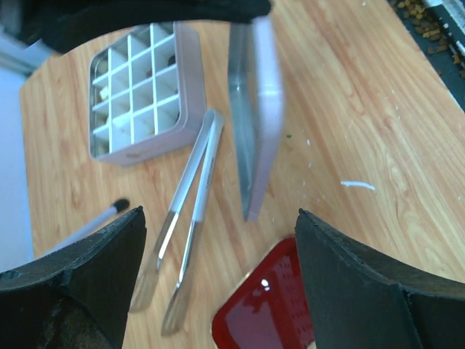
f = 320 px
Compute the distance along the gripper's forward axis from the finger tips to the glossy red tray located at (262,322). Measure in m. 0.019
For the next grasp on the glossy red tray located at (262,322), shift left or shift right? right
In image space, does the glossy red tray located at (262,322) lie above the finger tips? no
